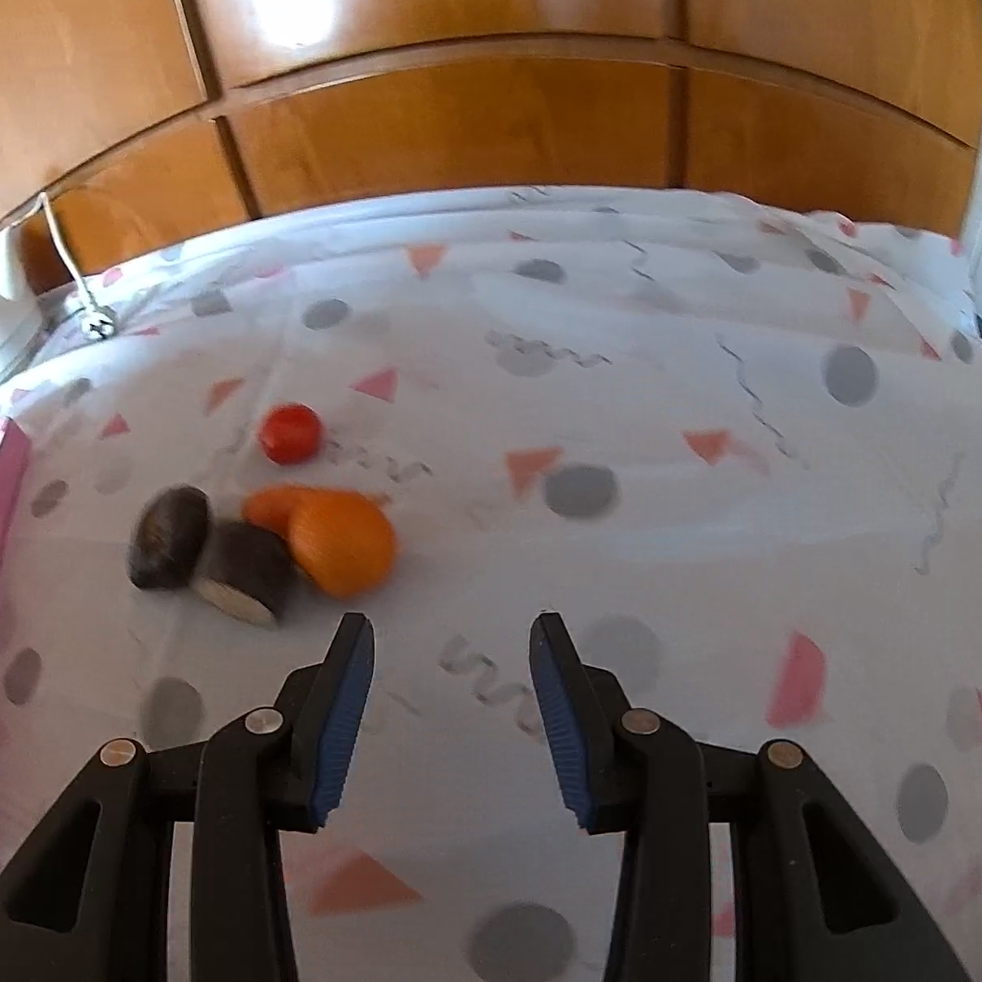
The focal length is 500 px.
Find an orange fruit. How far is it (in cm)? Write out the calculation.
Location: (341, 536)
Endpoints: (323, 490), (361, 591)
Apparent span = sqrt((361 - 323)^2 + (591 - 490)^2) = 108 px
Physical span ≈ 3.8 cm
Depth = focal length * physical span / apparent span = 500 * 3.8 / 108 = 17.6 cm
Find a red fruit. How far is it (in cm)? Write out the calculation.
Location: (292, 430)
Endpoints: (290, 404), (290, 464)
Apparent span = 464 - 404 = 60 px
Physical span ≈ 2.8 cm
Depth = focal length * physical span / apparent span = 500 * 2.8 / 60 = 23.3 cm
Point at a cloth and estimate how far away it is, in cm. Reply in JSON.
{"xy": [729, 434], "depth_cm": 20.8}
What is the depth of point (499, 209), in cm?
35.8
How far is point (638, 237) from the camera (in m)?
0.320
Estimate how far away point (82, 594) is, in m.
0.194
